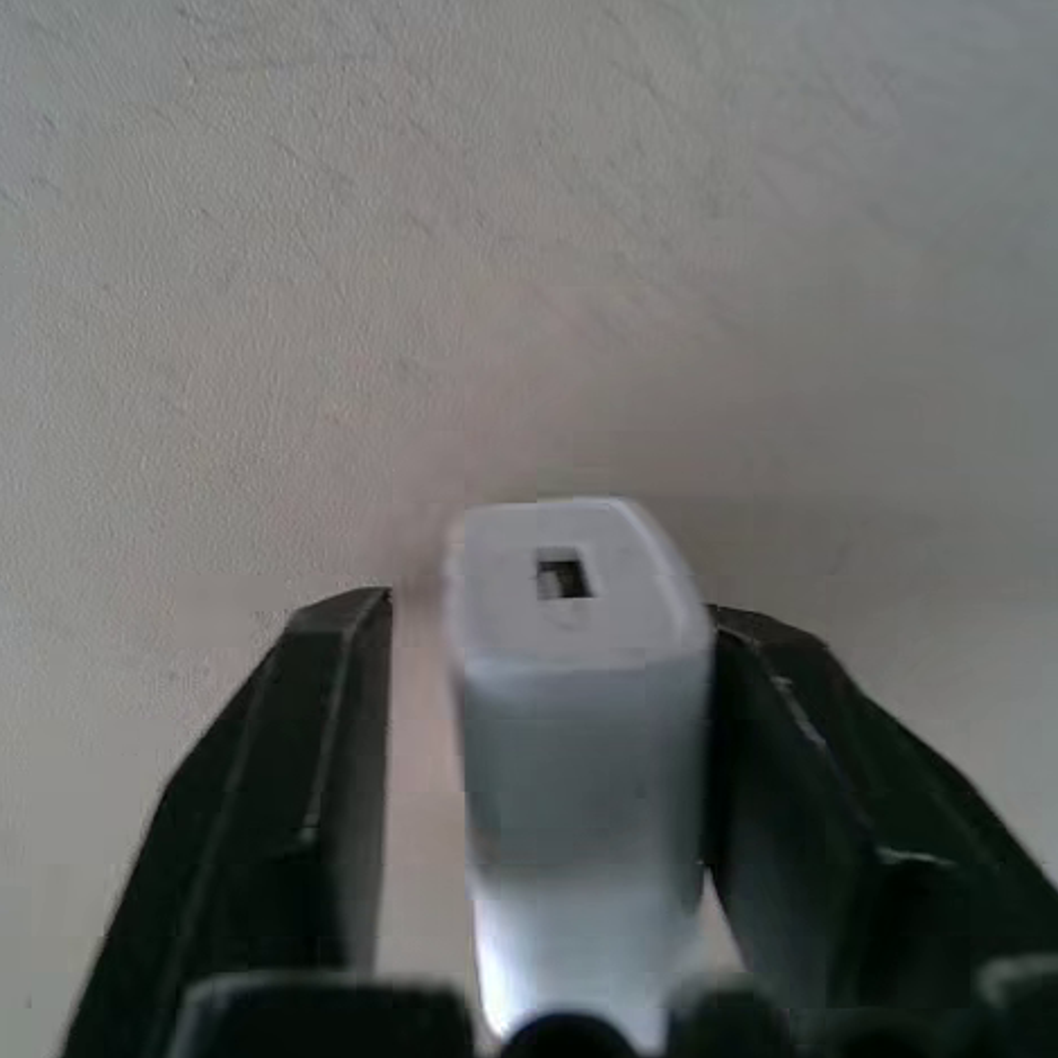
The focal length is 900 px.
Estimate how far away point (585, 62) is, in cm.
8.5
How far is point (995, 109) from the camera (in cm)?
8.6
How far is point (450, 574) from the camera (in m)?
0.087
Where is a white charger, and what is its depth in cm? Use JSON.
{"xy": [574, 720], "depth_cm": 7.6}
